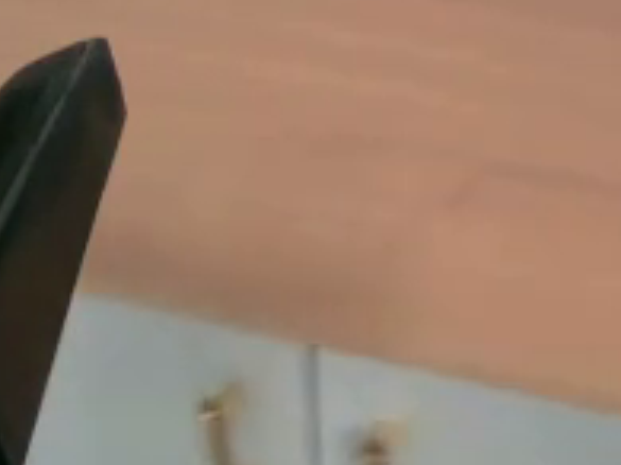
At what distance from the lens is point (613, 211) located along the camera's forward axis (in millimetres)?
495

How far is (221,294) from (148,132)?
11.1 centimetres

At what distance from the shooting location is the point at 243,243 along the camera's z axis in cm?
49.1

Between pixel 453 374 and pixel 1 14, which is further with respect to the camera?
pixel 1 14

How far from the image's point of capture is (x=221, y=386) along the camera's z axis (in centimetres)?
50.9

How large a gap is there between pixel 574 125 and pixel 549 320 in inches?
4.99

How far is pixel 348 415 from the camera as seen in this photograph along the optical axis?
494 mm

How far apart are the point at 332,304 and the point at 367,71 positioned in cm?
15.6

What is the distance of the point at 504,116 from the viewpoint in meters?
0.54

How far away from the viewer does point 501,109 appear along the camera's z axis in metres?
0.54

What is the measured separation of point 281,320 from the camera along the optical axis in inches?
18.20

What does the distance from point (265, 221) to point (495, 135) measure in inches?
5.04

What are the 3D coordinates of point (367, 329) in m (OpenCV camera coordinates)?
(0.026, 0.041, 0.457)

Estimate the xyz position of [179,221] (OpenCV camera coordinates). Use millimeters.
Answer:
(-59, -7, 502)

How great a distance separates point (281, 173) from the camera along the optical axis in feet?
1.70

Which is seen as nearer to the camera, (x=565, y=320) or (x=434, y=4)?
(x=565, y=320)

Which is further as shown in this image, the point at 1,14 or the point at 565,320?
the point at 1,14

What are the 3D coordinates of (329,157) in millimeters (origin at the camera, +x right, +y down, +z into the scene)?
(11, -39, 524)

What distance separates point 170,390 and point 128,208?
9.2cm

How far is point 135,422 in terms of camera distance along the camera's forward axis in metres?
0.57

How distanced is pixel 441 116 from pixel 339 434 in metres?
0.17
